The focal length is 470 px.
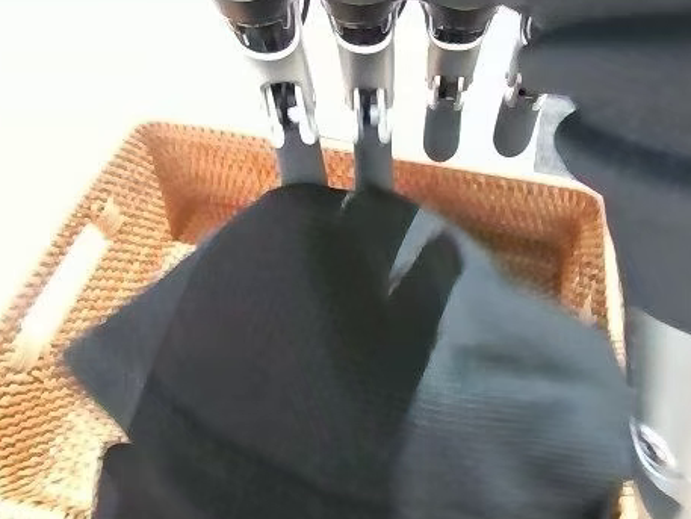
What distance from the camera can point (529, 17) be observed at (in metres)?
0.059

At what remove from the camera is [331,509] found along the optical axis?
12.7 centimetres

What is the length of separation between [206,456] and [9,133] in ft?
2.531

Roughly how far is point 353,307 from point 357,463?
43 mm

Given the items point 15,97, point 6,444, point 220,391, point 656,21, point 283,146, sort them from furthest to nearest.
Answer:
point 15,97 > point 6,444 > point 283,146 > point 220,391 > point 656,21

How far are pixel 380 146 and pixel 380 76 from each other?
0.076ft

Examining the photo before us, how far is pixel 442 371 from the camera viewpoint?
0.524 feet

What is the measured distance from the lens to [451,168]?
0.338m

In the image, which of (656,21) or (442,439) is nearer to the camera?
(656,21)

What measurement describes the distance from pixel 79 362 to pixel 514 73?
146mm

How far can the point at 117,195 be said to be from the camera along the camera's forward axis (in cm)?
36.9

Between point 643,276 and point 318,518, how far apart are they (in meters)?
0.103

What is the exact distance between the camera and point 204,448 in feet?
0.410

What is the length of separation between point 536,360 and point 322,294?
9.7 centimetres

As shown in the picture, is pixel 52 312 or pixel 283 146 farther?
pixel 52 312

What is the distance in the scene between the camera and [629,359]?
0.071m

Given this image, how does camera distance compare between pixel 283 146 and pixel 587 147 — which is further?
pixel 283 146

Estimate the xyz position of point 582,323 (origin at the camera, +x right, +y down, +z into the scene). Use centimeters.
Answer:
(11.5, 3.1, 21.9)

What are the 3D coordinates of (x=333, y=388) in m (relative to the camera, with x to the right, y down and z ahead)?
(-0.003, 0.036, 0.134)

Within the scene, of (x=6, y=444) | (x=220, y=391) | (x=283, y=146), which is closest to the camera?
(x=220, y=391)

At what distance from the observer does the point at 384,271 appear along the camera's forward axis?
0.501ft

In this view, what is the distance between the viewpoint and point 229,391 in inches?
5.15

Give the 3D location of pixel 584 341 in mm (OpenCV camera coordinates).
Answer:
(109, 37, 206)
